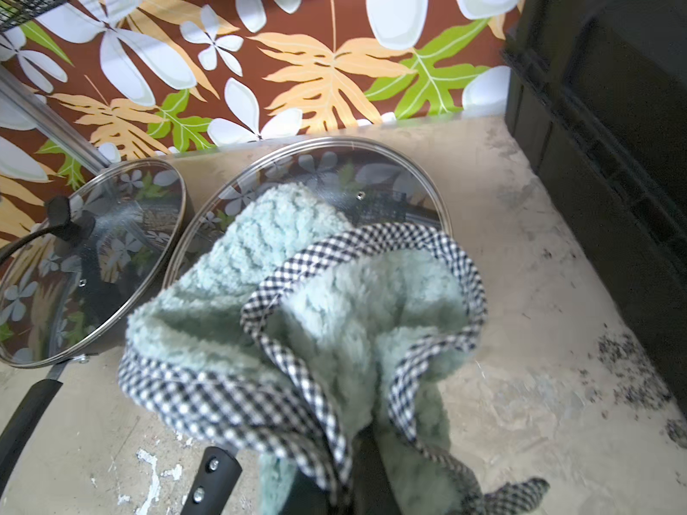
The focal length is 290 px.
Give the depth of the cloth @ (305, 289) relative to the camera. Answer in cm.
about 8.2 cm
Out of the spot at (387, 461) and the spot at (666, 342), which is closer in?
the spot at (387, 461)
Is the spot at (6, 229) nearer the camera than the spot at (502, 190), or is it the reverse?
the spot at (502, 190)
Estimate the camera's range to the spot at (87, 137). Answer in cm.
about 68.3 cm
